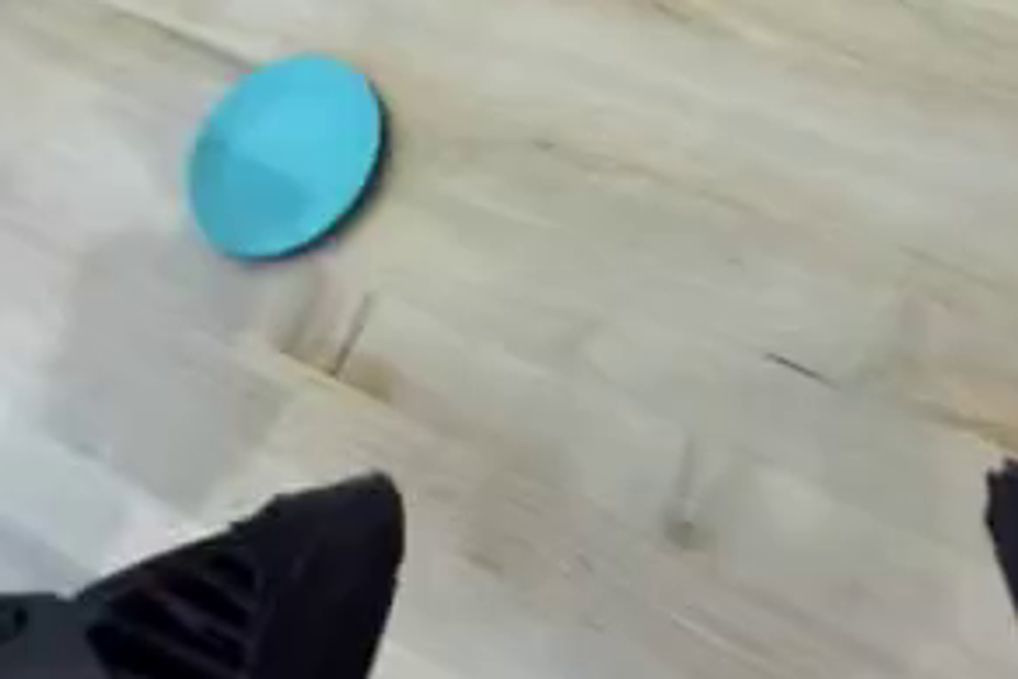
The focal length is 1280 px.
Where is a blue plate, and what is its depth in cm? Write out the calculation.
Pixel: (288, 155)
Endpoints: (206, 238), (367, 77)
Size in the image = sqrt((367 - 206)^2 + (238 - 77)^2) = 228 px
Physical size: about 11.8 cm
Depth = focal length * physical size / size in the image = 1280 * 11.8 / 228 = 66.2 cm
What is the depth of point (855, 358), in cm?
53.6
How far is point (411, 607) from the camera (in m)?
0.566
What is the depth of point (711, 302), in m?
0.565
